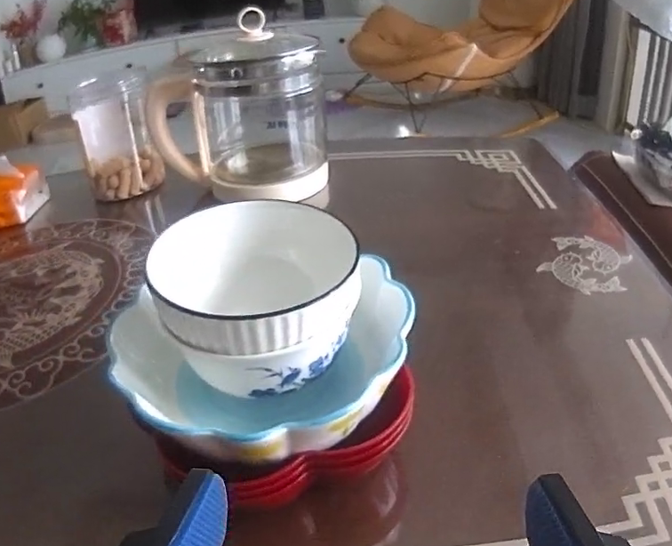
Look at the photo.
Find the distance between the spot at pixel 355,390 and the camera.
(A) 12.9 cm
(B) 26.9 cm
Answer:
B
Let me know the depth of the desk at 555,370.
(A) 37.9 cm
(B) 75.8 cm
(C) 18.9 cm
Answer:
A
What is the distance between the camera and the red plates at 324,461?
(A) 2.6 cm
(B) 12.3 cm
(C) 26.8 cm
(D) 5.7 cm
Answer:
C
Say whether the spot at pixel 218,0 sits closer to the lens than the ribbed white bowl at 252,281 does.
(A) Yes
(B) No
Answer:
B
